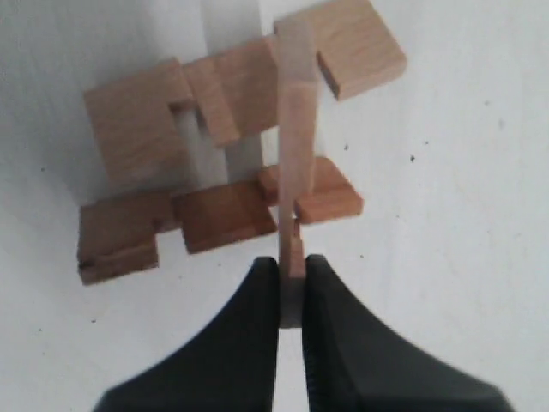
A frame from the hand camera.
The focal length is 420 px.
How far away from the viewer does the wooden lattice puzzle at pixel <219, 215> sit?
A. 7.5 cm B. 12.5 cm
B
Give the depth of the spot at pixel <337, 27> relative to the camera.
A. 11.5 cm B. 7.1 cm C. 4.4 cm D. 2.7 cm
A
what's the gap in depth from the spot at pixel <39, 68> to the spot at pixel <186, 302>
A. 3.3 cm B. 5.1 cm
B
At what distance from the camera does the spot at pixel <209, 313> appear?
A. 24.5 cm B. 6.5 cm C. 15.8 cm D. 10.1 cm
C
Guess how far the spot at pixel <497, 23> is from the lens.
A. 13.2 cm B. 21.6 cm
A
